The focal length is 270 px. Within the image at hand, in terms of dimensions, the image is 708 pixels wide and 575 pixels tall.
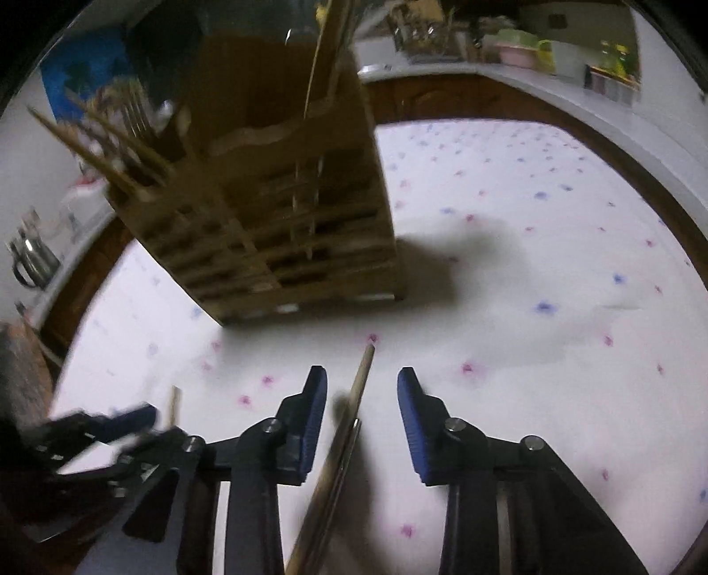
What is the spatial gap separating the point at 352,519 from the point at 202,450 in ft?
0.25

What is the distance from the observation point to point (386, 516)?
0.307 ft

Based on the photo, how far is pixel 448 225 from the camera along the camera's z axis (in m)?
0.20

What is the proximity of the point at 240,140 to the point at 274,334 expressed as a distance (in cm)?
12.0

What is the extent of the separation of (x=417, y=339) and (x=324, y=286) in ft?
0.20

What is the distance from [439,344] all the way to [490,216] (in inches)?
4.74

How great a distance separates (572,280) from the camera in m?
0.14

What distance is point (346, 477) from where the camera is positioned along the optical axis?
10.9 centimetres

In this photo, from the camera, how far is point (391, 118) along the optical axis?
36.76 inches

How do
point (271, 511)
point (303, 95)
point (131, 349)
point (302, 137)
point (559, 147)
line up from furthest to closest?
point (559, 147), point (131, 349), point (303, 95), point (302, 137), point (271, 511)

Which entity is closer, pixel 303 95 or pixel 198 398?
pixel 303 95

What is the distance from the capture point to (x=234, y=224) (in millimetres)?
121

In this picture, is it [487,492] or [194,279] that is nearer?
[487,492]

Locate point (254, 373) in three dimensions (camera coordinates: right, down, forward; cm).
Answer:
(-6.5, 4.3, 15.6)

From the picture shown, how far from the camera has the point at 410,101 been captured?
85.8 centimetres

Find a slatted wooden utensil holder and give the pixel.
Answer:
(283,212)

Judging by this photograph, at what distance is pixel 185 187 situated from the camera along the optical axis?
0.10m

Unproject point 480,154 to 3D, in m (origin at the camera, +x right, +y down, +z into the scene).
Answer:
(0.141, -0.174, 0.261)
